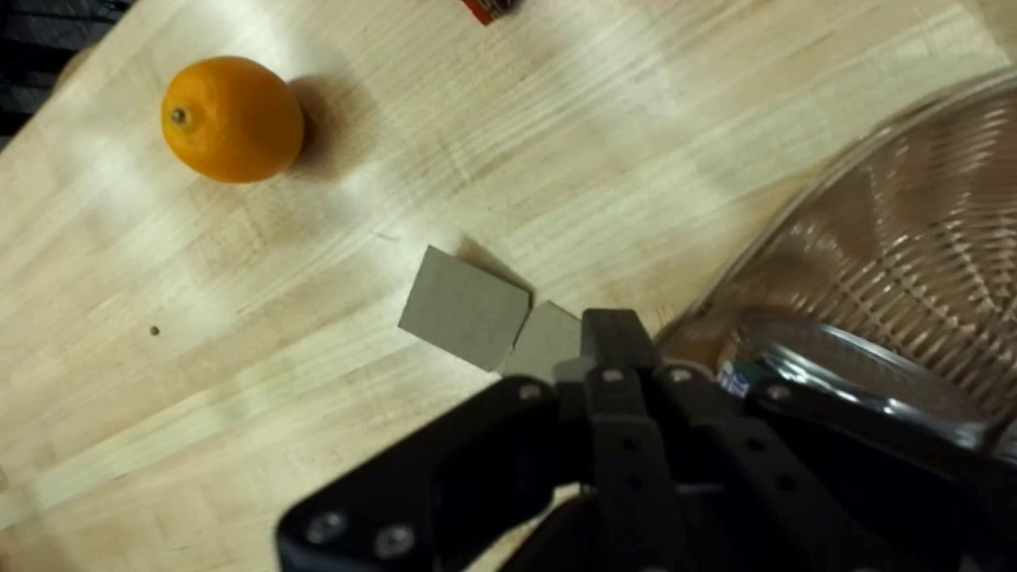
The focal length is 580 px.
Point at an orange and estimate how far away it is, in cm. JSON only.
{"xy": [231, 108], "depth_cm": 23.7}
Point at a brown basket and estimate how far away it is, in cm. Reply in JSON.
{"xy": [880, 259], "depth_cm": 19.0}
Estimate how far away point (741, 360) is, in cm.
19.6
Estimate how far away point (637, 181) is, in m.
0.22
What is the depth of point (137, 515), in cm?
40.0
